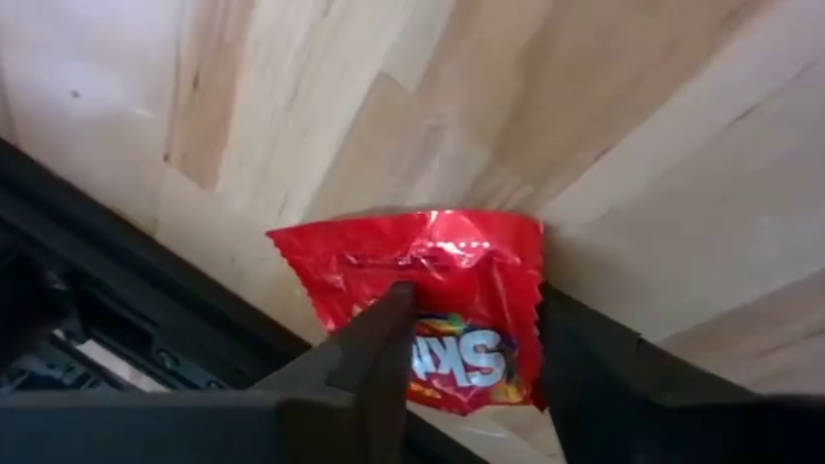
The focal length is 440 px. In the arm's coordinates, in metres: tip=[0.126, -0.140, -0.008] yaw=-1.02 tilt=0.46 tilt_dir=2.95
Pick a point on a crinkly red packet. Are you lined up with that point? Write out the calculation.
Crinkly red packet: at (435, 316)
Where the gripper would land: (472, 299)
Error right in the image ≈ -0.007 m
Error up in the image ≈ -0.002 m
Image right, in the arm's axes = (cos(yaw), sin(yaw)) = (cos(-1.02), sin(-1.02)) = (0.523, -0.852)
Image up, in the arm's axes = (-sin(yaw), cos(yaw)) = (0.852, 0.523)
Move = error right × image right + error up × image up = -0.007 × (0.523, -0.852) + (-0.002) × (0.852, 0.523) = (-0.005, 0.005) m
New position = tip + move = (0.126, -0.140) + (-0.005, 0.005) = (0.121, -0.135) m
Distance to move = √((-0.005)² + 0.005²) = 0.007 m
Lined up (within 0.02 m)? 0.007 < 0.02, so yes
